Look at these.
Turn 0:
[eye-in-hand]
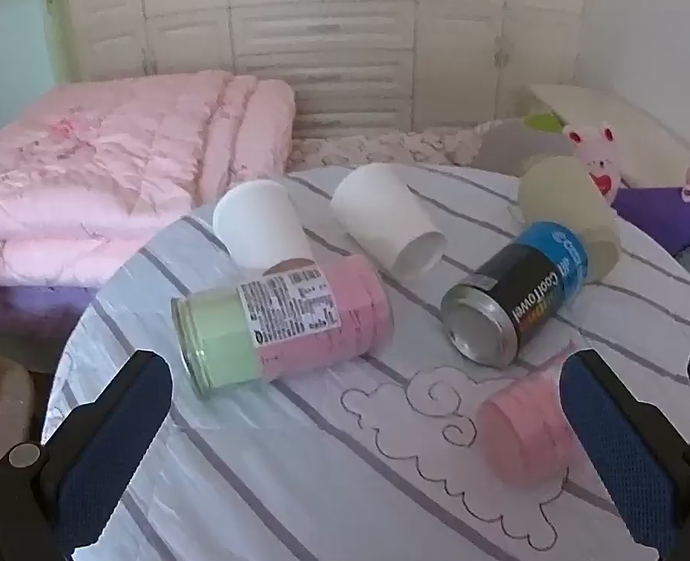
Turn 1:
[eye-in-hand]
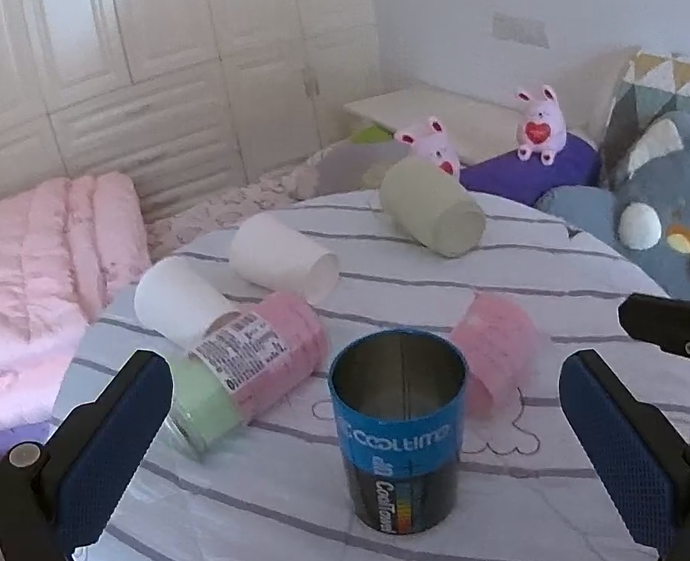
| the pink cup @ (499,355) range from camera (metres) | 0.285 |
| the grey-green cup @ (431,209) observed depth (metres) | 0.444 |
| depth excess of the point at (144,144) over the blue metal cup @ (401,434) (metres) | 1.631 |
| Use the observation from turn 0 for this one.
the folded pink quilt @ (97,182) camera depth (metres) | 0.848 |
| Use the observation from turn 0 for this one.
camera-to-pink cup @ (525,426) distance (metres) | 0.215 |
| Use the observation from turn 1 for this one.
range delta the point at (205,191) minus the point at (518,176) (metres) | 1.154 |
